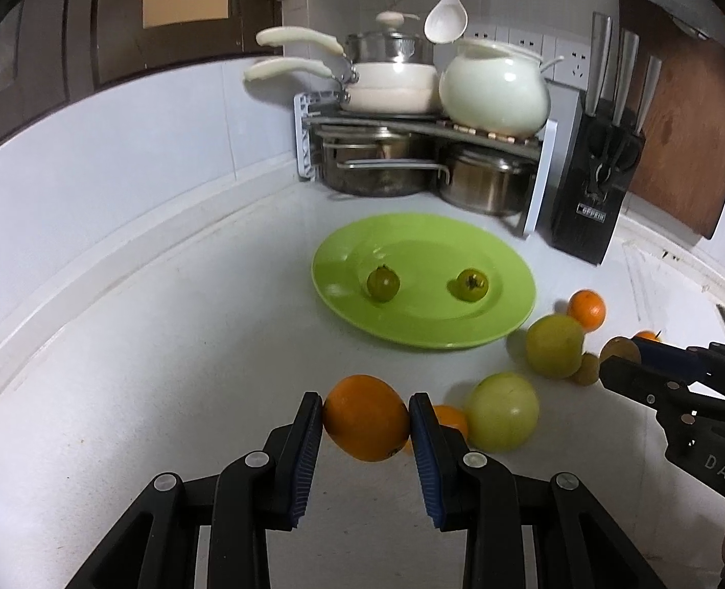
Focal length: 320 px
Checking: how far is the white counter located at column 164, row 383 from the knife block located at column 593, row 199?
~20.2 inches
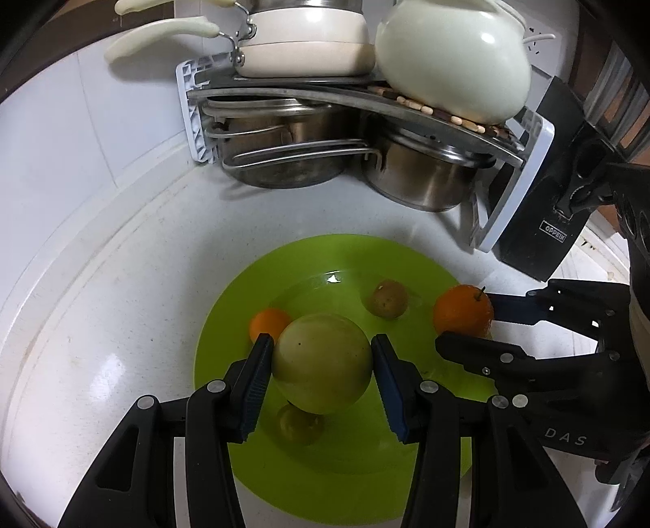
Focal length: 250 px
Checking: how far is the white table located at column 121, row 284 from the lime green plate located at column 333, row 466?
~9.9 inches
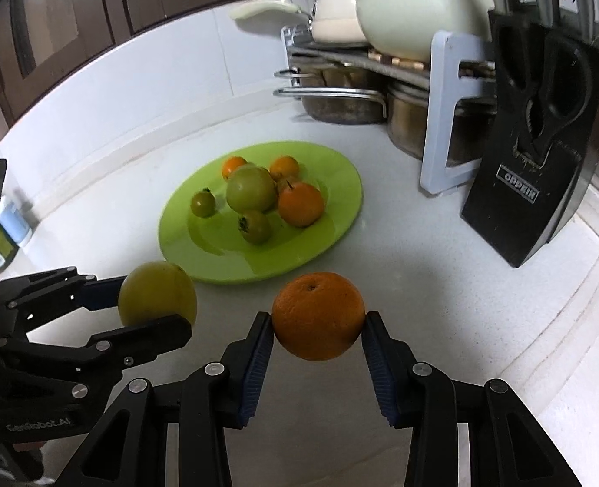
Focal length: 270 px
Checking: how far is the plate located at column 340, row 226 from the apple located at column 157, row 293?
~6.0 inches
